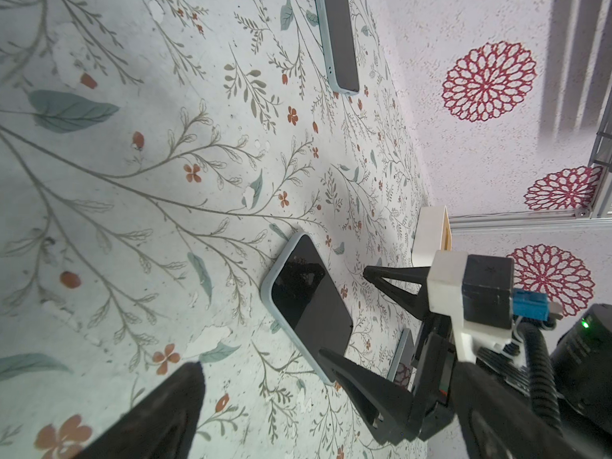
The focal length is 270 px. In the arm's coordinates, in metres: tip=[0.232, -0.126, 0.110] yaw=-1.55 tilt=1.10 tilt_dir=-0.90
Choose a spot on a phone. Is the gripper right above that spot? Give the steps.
Phone: pixel (301, 298)
Where the gripper would land: (161, 332)
Gap right in the image: about 0.116 m
Gap up in the image: about 0.003 m
Image right, in the arm's axes = (cos(yaw), sin(yaw)) = (cos(-1.55), sin(-1.55)) = (0.021, -1.000)
Image up, in the arm's axes = (-sin(yaw), cos(yaw)) = (1.000, 0.021)
Move = gap right * image right + gap up * image up = 0.116 * (0.021, -1.000) + 0.003 * (1.000, 0.021) = (0.005, -0.116) m
Target = tip + move = (0.232, -0.126) + (0.005, -0.116) = (0.237, -0.242) m
Distance to move = sqrt(0.005^2 + (-0.116)^2) = 0.116 m
Lined up (within 0.02 m)? 0.116 >= 0.02, so no
